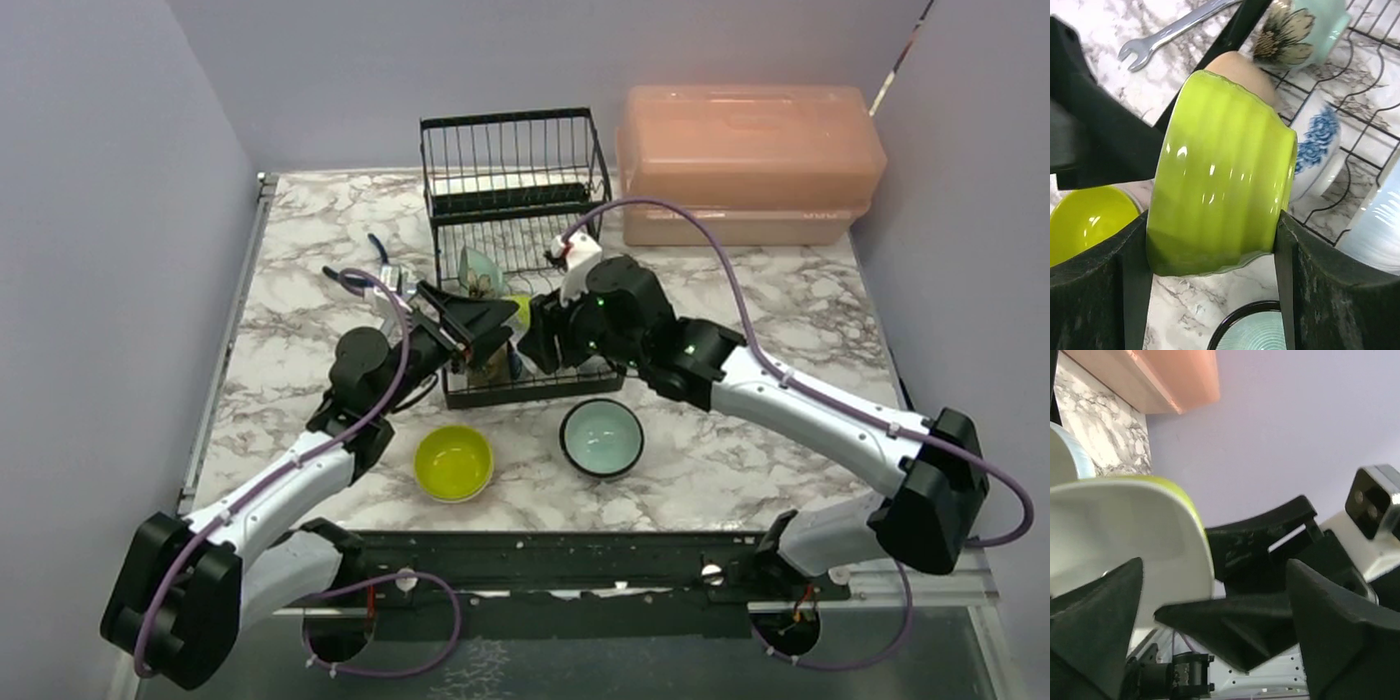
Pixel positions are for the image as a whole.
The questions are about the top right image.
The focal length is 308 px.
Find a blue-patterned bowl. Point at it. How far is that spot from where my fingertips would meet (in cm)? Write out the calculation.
Where the fingertips would meet: pixel (1218, 216), depth ≈ 14.9 cm
Blue-patterned bowl: pixel (1315, 143), depth ≈ 23.7 cm
Ahead = object depth − fingertip depth = 23.7 − 14.9 = 8.8 cm
Right of the fingertips ≈ 7.2 cm
Down from the fingertips ≈ -4.5 cm
Total distance = √(ahead² + right² + down²) = √(8.8² + 7.2² + (-4.5)²) = 12.2 cm
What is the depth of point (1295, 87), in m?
0.354
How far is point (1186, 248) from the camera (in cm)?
11.9
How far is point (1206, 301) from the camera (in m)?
0.344
